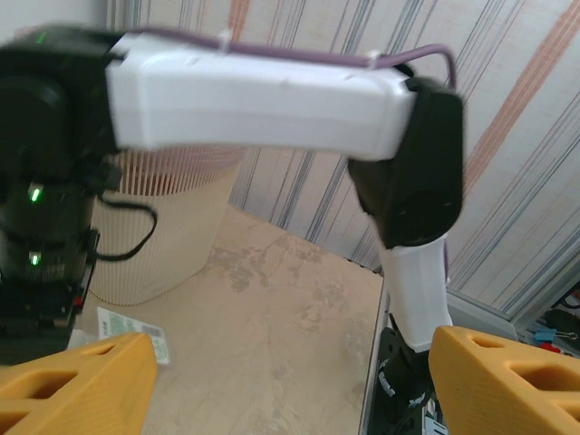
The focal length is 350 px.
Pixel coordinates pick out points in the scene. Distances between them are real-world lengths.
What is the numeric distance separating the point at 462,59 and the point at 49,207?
634 millimetres

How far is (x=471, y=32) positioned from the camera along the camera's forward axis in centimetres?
57.1

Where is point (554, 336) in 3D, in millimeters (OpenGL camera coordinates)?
(549, -249, -716)

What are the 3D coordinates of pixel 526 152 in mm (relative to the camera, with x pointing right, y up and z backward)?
(425, 111, -618)

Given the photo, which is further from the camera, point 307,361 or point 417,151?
point 307,361

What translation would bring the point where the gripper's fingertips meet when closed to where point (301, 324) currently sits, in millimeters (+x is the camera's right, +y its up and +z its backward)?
(23, -141, -472)

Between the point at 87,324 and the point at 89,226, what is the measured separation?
255mm

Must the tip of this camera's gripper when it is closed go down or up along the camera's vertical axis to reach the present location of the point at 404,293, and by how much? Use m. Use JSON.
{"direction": "down", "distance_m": 0.043}

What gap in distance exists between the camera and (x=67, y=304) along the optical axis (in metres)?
0.27

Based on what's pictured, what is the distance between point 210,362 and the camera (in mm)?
466

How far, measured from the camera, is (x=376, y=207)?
0.28 metres

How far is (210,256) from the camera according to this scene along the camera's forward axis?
630 mm

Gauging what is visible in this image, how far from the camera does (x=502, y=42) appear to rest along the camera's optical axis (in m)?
0.56

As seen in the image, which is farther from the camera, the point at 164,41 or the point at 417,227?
the point at 417,227

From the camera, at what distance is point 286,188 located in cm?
80.1

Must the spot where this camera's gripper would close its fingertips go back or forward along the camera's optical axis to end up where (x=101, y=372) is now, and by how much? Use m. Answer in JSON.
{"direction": "back", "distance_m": 0.024}

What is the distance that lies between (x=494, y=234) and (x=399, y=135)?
57.8cm

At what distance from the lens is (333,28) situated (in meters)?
0.63

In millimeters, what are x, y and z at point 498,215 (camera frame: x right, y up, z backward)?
(411, 0, -677)

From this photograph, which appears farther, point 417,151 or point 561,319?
point 561,319

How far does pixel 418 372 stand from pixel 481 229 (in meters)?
0.37

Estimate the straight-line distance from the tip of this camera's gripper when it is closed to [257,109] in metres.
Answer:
0.16

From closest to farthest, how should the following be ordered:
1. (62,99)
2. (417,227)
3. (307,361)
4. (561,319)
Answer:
1. (62,99)
2. (417,227)
3. (307,361)
4. (561,319)

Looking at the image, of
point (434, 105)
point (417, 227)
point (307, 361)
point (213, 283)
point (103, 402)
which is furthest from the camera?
point (213, 283)

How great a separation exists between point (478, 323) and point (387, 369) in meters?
0.32

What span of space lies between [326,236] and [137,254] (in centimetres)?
47.5

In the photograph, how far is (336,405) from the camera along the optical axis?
1.547 ft
